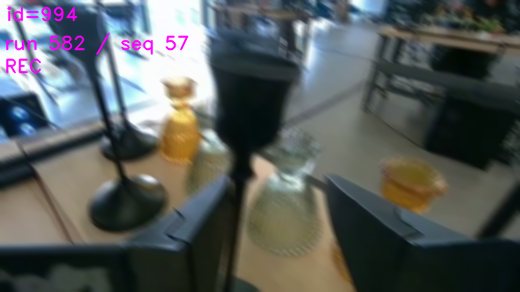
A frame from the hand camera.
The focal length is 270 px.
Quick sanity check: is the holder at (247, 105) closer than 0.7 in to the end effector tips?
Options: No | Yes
No
